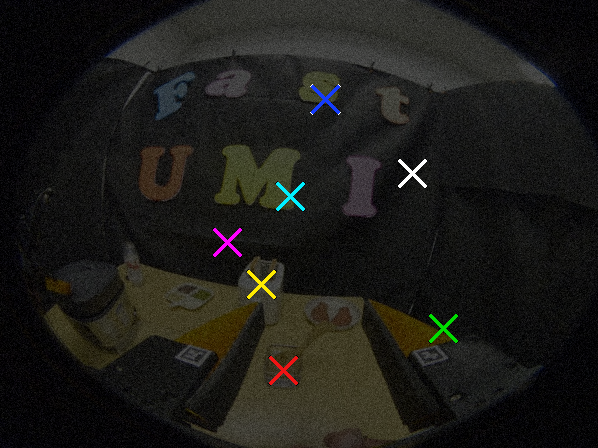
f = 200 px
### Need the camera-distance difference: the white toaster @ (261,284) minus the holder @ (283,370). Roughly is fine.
Looks like 9 inches.

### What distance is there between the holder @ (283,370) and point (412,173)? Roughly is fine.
About 42 inches.

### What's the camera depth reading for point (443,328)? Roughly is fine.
It's roughly 25 inches from the lens.

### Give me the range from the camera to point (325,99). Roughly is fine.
It's about 33 inches away.

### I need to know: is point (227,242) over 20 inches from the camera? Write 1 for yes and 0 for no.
1

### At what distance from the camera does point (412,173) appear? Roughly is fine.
35 inches or so.

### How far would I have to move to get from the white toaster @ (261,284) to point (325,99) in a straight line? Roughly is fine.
approx 39 inches

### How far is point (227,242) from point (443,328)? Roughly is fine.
Close to 45 inches.

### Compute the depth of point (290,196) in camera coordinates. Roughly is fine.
The camera is 35 inches from point (290,196).

